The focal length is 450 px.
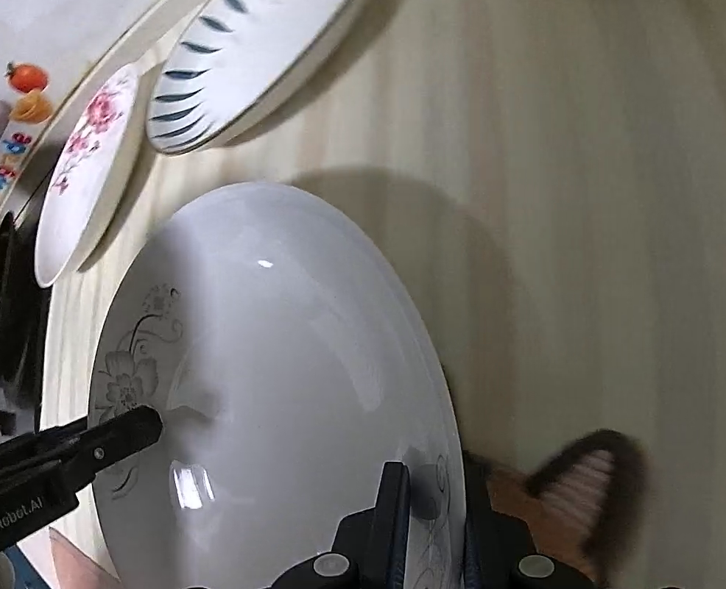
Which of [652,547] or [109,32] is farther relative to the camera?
[109,32]

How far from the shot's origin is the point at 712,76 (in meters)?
0.117

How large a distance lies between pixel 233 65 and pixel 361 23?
0.108 metres

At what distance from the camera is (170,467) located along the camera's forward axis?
0.198 m

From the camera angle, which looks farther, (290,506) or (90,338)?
(90,338)

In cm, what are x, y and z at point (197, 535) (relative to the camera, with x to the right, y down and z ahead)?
(-8.0, 10.6, 18.1)

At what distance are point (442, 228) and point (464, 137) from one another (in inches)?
1.49

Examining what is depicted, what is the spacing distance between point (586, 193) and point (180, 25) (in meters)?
0.414

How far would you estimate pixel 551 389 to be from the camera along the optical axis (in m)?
0.129

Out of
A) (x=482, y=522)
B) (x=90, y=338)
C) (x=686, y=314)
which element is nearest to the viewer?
(x=482, y=522)

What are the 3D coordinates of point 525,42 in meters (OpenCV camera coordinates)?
(0.061, -0.107, 0.161)

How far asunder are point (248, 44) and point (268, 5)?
0.039 metres

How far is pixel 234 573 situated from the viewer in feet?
0.541

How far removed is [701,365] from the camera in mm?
105

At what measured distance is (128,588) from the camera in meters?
0.169

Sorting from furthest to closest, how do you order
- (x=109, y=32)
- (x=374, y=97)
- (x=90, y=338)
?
(x=109, y=32)
(x=90, y=338)
(x=374, y=97)

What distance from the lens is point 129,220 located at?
0.312 m

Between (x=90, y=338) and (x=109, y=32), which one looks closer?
(x=90, y=338)

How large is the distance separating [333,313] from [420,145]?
0.077 m

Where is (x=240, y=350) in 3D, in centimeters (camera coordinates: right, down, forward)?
(-4.9, 2.1, 17.7)

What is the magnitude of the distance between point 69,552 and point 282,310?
369mm

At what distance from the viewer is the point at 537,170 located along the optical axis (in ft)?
0.482

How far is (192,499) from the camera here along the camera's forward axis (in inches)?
7.34
